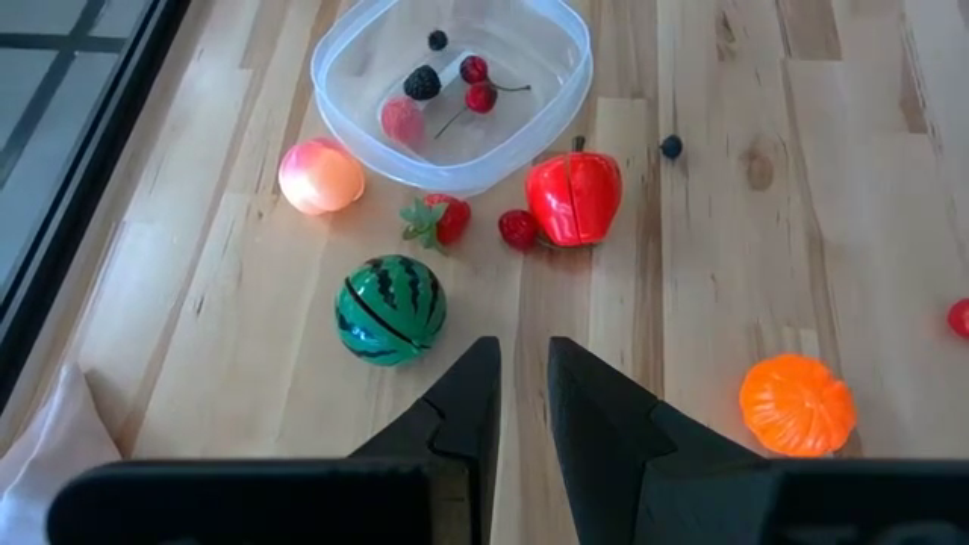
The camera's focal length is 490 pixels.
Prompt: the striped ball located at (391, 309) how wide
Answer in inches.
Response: 2.3

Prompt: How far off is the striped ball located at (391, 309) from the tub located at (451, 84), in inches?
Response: 8.1

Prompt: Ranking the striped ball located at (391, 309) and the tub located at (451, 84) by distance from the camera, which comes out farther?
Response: tub

